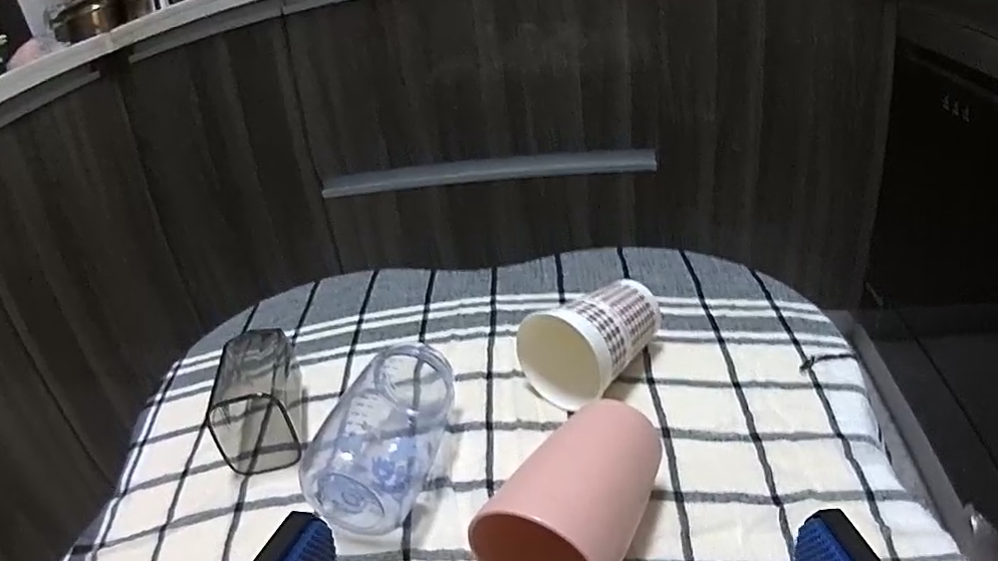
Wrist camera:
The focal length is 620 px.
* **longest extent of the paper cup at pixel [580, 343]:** 11.1 centimetres.
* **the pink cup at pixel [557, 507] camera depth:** 27.3 centimetres.
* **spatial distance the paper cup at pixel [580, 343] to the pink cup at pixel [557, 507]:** 14.8 centimetres.
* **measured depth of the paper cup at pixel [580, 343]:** 40.1 centimetres.
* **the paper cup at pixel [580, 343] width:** 5.7 centimetres.
